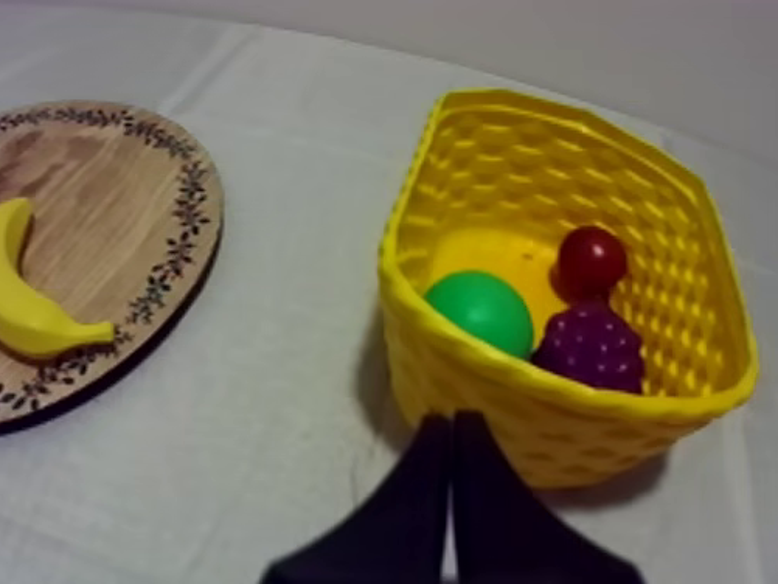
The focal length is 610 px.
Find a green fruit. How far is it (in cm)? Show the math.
Position in the image: (480, 311)
Edge pixels: (440, 279), (534, 335)
Apparent span = √((534 - 440)² + (335 - 279)²) = 109 px
Actual span ≈ 5.3 cm
Depth = focal length · actual span / apparent span = 610 · 5.3 / 109 = 29.7 cm
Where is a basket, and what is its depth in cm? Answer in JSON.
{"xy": [558, 421], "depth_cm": 23.0}
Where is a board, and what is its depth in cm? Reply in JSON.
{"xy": [107, 187], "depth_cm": 35.4}
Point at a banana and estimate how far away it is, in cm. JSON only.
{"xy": [16, 288], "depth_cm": 24.4}
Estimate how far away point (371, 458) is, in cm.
28.3
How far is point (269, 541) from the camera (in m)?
0.240
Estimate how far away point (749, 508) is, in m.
0.314
